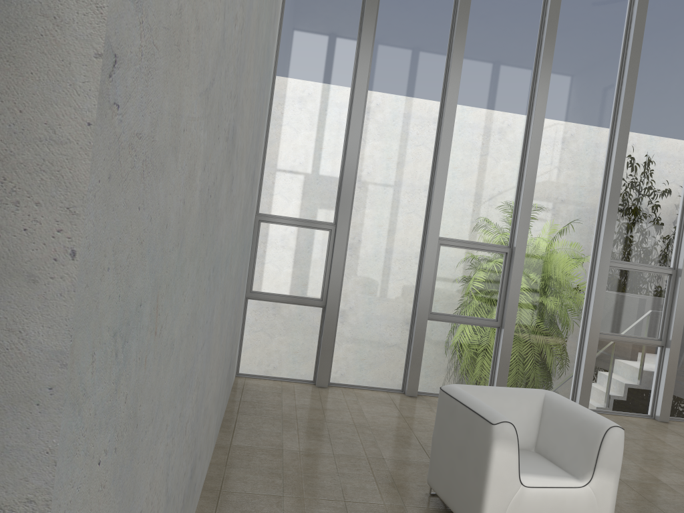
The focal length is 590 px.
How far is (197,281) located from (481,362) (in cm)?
470

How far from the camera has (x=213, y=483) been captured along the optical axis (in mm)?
3440

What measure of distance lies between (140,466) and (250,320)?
14.8 feet

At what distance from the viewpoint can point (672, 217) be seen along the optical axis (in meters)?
6.27

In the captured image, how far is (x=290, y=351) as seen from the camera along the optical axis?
593cm

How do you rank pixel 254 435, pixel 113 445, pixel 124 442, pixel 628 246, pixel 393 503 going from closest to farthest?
pixel 113 445, pixel 124 442, pixel 393 503, pixel 254 435, pixel 628 246

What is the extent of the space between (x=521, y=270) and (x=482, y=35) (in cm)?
241

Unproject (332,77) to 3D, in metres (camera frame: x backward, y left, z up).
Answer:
(-5.83, 0.09, 1.76)

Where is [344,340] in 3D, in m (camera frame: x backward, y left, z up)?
(-5.98, -0.02, -0.85)

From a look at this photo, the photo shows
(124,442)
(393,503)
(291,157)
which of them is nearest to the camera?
(124,442)

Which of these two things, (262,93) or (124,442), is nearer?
(124,442)

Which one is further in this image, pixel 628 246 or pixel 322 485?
pixel 628 246

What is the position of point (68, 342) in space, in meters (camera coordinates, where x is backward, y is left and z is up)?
(-0.77, 0.35, -0.11)

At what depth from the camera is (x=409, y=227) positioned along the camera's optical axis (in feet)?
19.6

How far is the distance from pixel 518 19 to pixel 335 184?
8.18 ft

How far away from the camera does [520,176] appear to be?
239 inches

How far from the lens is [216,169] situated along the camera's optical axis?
2.10m

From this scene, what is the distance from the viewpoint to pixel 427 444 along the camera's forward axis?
15.1 feet

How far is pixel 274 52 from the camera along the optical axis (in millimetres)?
5538

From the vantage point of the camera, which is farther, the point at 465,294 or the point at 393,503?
the point at 465,294

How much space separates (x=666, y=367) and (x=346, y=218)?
3741 millimetres

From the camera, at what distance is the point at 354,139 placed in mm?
5766

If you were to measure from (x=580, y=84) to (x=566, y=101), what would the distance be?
0.23 meters
